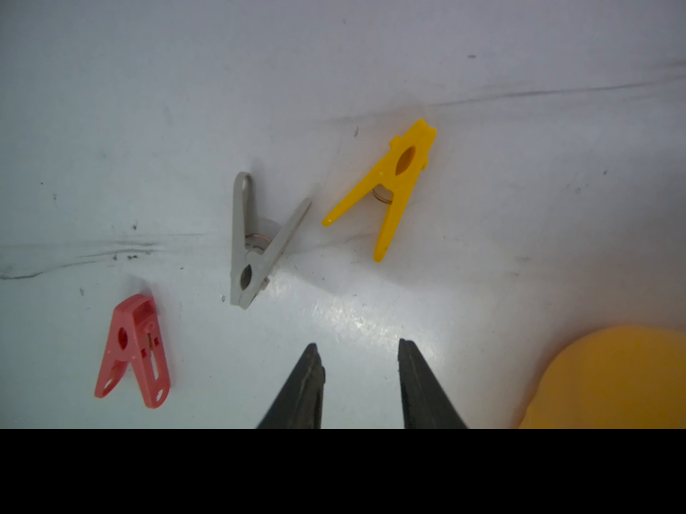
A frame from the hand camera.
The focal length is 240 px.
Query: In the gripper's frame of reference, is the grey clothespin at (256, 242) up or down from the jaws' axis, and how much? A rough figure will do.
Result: up by 28mm
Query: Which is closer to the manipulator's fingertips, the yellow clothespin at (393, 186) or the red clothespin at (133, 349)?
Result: the yellow clothespin
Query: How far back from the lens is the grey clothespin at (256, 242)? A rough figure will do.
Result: approximately 109mm
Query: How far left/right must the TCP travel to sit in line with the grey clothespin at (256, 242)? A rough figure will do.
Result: left by 43mm
